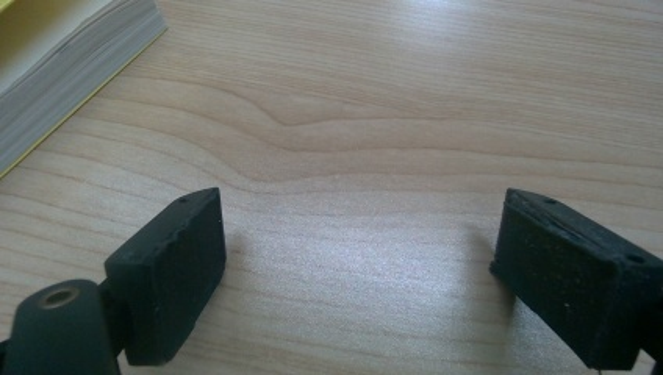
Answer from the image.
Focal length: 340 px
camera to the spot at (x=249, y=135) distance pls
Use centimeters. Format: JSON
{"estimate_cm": 12.4}
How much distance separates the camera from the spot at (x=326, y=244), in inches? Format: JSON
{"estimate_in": 4.1}
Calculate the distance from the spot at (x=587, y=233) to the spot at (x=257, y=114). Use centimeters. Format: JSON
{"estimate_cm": 10.6}
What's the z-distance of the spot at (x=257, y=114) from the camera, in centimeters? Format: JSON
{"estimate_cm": 12.8}
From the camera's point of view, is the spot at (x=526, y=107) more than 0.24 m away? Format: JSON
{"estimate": false}
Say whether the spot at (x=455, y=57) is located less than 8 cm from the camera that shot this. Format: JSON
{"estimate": false}
